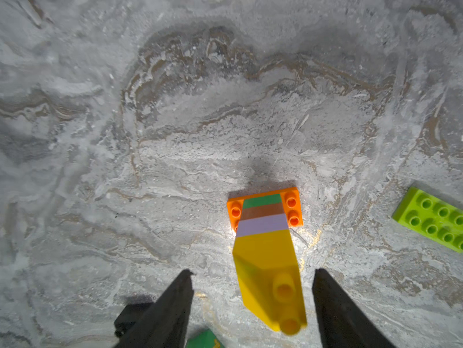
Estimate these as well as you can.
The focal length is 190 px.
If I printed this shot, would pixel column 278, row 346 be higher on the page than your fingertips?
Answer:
No.
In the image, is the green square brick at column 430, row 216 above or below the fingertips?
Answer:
The green square brick at column 430, row 216 appears above the fingertips in the image.
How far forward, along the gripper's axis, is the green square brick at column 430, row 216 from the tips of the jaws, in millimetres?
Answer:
71 millimetres more.
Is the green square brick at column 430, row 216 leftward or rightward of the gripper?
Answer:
Right, as far as I can tell.
